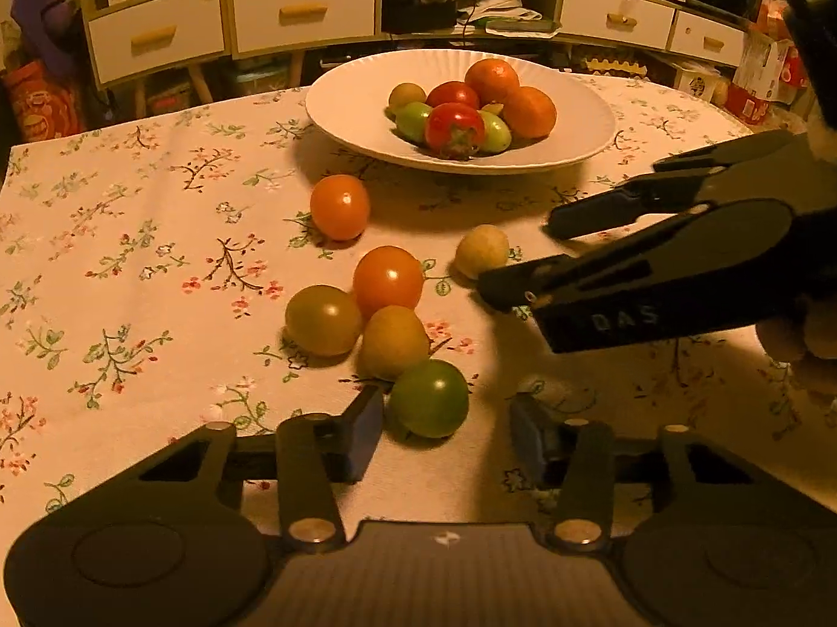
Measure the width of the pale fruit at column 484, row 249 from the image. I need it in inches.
Roughly 1.1 in.
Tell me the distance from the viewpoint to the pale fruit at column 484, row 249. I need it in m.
Somewhere near 0.203 m.
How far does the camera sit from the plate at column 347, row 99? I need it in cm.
Maybe 29.2 cm.
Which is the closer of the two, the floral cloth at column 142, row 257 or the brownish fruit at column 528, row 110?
The nearer one is the floral cloth.
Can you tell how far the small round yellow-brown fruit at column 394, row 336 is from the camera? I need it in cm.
Approximately 16.1 cm.
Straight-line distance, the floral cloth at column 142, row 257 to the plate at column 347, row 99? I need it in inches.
It's about 6.9 in.
